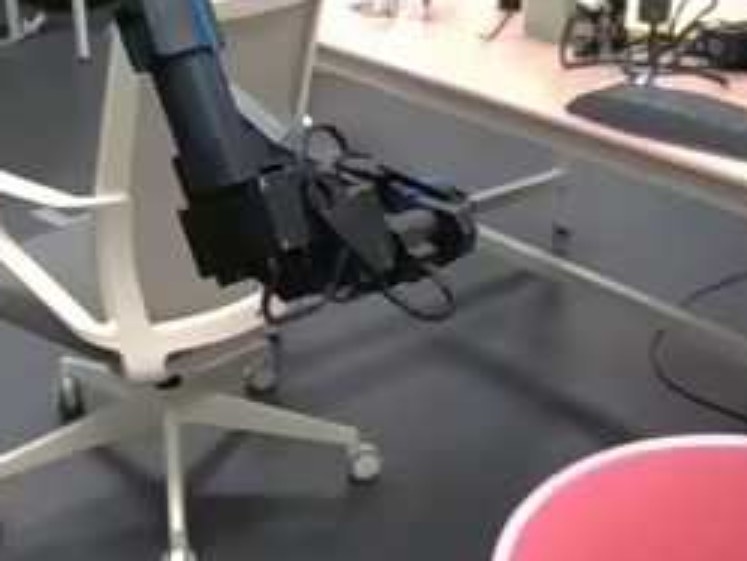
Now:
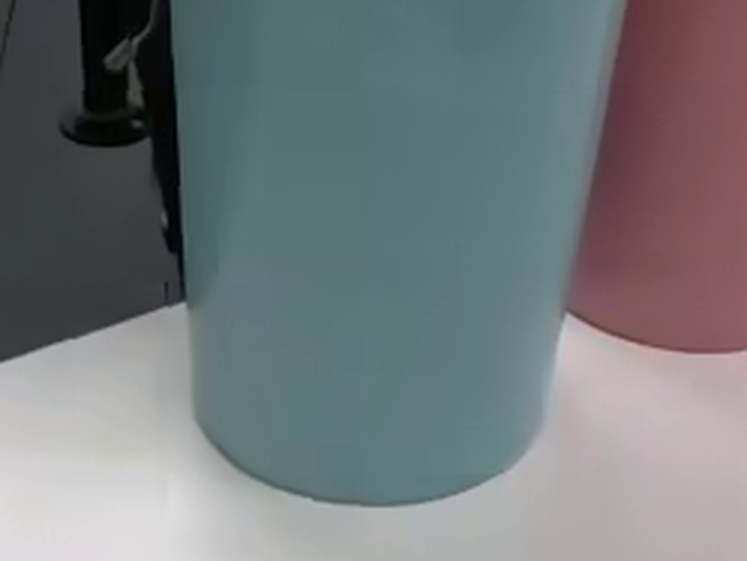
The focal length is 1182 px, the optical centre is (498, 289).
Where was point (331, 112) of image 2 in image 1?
out of view
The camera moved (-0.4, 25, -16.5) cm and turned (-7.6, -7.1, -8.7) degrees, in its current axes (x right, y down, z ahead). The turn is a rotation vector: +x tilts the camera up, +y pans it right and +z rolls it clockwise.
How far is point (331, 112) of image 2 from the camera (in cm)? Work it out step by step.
Match in image 1: out of view, so can't triangulate
Depth ≈ 35.2 cm
